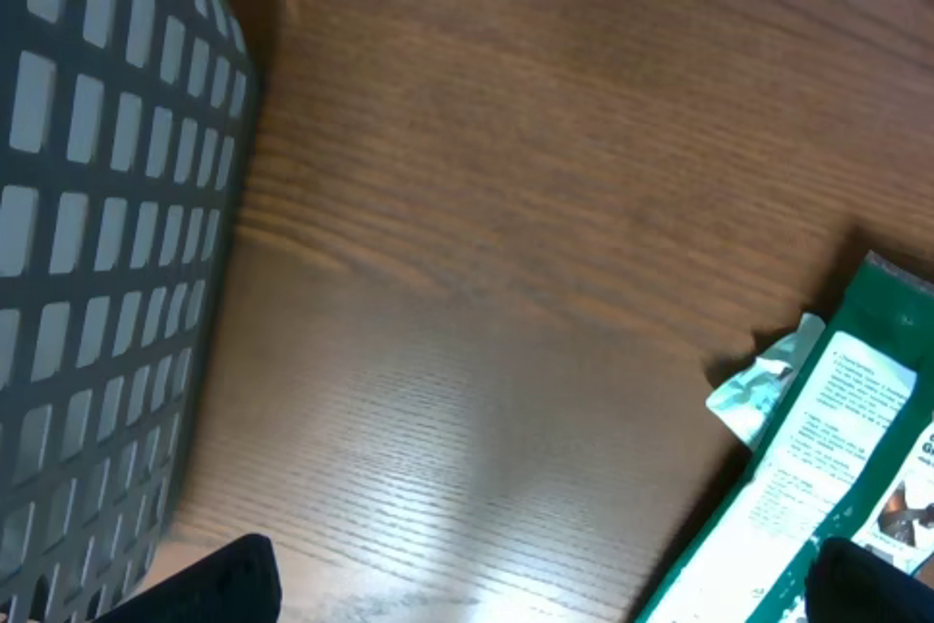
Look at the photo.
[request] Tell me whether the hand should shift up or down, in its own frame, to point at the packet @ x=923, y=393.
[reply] down
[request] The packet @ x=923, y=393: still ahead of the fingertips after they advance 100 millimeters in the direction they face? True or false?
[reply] true
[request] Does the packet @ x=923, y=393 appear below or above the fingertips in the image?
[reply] above
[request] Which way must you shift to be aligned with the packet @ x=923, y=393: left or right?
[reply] right
